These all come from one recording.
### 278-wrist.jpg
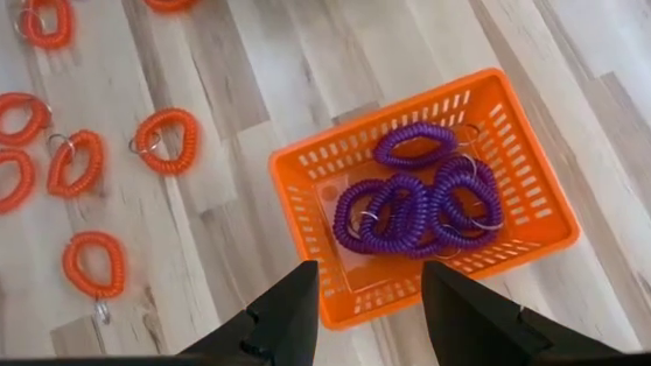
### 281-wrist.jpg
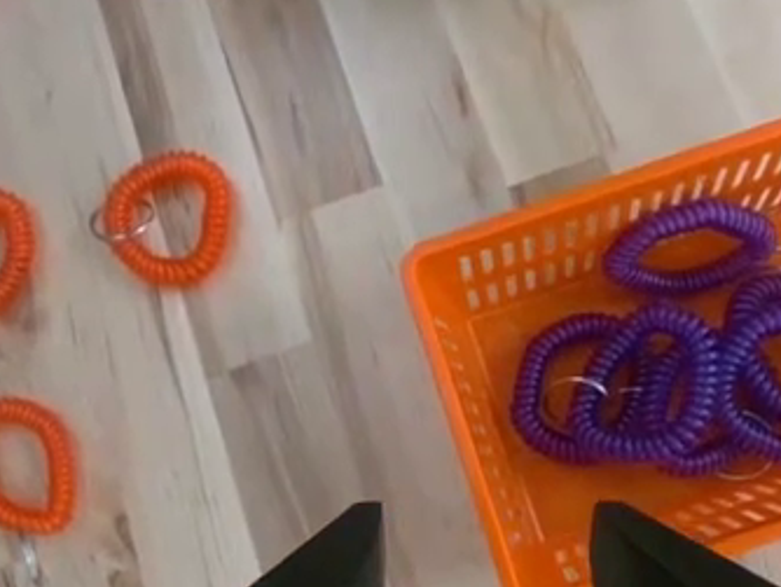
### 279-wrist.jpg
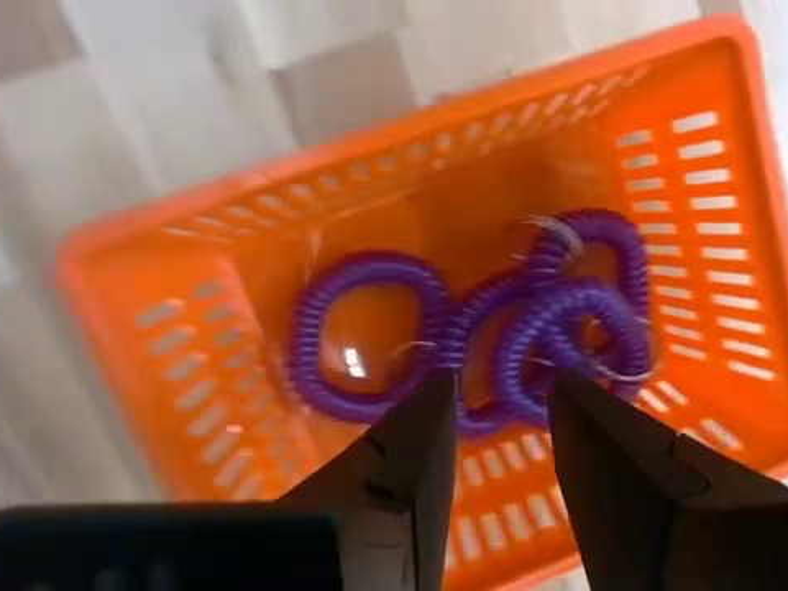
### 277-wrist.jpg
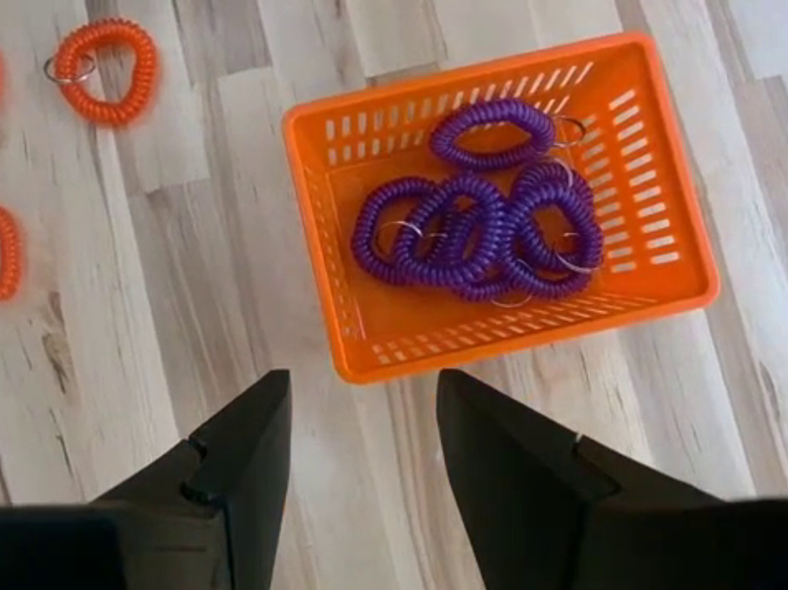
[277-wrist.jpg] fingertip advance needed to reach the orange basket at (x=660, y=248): 12.5 cm.
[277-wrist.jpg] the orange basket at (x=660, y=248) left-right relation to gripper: Right.
